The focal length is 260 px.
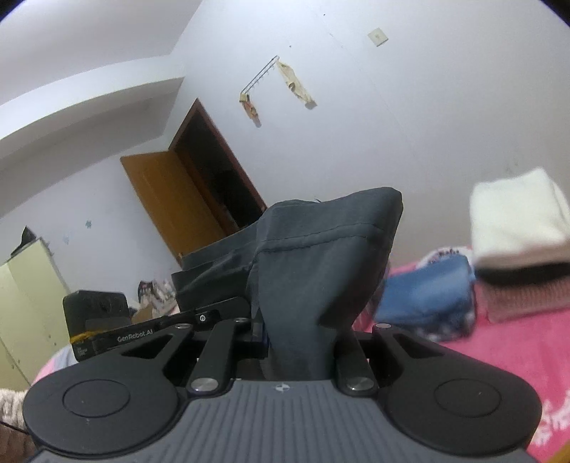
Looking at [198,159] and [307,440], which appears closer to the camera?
[307,440]

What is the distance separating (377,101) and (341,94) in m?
0.22

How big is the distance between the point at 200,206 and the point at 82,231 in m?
1.24

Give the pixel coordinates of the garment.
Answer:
(320,256)

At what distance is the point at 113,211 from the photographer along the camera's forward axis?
2255 mm

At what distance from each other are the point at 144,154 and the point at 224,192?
95.0 cm

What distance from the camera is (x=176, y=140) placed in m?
2.50

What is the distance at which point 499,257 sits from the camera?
13.71 inches

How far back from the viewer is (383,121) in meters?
1.26

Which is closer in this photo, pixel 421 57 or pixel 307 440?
pixel 307 440

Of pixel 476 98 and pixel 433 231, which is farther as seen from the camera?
pixel 433 231

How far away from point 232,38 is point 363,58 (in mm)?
1033

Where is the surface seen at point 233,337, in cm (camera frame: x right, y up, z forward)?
(-1.6, -3.0, 8.4)

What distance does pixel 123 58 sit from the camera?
1589mm

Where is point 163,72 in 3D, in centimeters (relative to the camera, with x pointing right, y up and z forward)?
(-106.3, 155.5, 184.8)

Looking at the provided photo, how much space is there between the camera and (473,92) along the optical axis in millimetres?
861

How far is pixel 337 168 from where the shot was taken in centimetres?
158.7

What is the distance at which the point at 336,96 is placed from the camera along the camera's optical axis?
4.412ft

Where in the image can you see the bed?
(517, 352)
